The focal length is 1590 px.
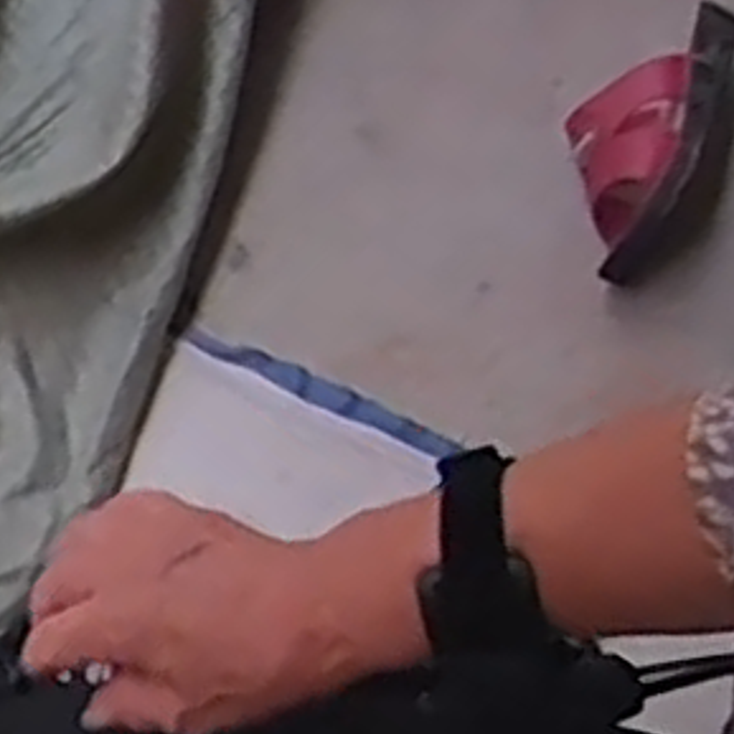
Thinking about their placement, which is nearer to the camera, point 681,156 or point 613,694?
point 613,694

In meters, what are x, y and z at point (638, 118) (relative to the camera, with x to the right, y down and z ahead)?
(0.190, -0.175, 1.132)

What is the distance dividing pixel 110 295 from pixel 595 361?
339mm

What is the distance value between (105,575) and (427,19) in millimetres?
780

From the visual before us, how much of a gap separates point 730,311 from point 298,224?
30.7cm

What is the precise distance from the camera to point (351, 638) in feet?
1.676

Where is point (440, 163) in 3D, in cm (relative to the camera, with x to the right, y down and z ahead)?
(5.4, -14.9, 117.2)

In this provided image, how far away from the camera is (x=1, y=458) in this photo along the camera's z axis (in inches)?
40.21

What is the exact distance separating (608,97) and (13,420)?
1.572ft

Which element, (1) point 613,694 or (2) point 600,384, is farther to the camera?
(2) point 600,384

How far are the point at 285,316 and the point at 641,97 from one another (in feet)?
0.969

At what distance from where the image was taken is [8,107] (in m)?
1.088

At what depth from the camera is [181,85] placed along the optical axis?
109.6cm

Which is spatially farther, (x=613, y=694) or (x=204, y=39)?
(x=204, y=39)

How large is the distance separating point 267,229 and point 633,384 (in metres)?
0.280

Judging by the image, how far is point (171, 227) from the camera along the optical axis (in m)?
1.102

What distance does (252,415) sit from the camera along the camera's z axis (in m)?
1.077

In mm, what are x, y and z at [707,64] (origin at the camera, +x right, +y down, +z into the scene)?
(241, -216, 1153)

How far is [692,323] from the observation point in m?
1.119

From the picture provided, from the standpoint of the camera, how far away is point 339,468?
106.0cm

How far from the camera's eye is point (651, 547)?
1.584 feet
